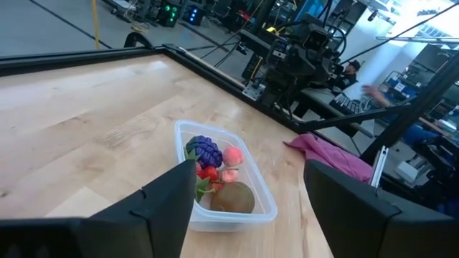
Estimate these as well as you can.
<question>Is the arm lined up on the pink fruit seen at (233,156), give or take 1.8 inches?</question>
<answer>no</answer>
<question>Need to align with the brown round fruit seen at (233,200): what's my horizontal and vertical correction? (Unit: inches) Use a full sentence.</question>
<answer>The sideways and vertical offset from the gripper's axis to the brown round fruit seen at (233,200) is 0.3 inches left and 4.6 inches down.</answer>
<question>Along the approach axis only, how far from the fingertips to the pink fruit seen at (233,156)? (Unit: inches) Use a full sentence.</question>
<answer>The gripper's remaining advance to be level with the pink fruit seen at (233,156) is 8.7 inches.</answer>
<question>How far forward along the approach axis does the brown round fruit seen at (233,200) sit relative to the gripper's fingertips? (Unit: inches) Use a full sentence.</question>
<answer>In the pointing direction, the distance still to close between the jaws and the brown round fruit seen at (233,200) is 5.3 inches.</answer>
